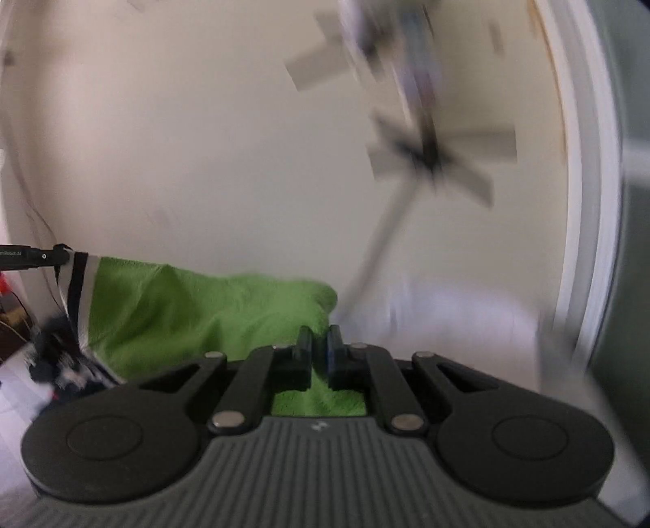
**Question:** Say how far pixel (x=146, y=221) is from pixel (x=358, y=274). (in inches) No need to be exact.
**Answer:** approx. 14 inches

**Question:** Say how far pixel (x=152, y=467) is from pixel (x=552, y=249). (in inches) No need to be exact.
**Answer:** approx. 18 inches

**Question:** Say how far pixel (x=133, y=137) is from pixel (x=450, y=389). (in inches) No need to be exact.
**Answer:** approx. 23 inches

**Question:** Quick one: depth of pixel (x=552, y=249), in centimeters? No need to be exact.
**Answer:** approx. 32 centimeters

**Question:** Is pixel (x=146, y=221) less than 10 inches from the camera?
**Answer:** no

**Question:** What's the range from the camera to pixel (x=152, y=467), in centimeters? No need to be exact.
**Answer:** approx. 4 centimeters

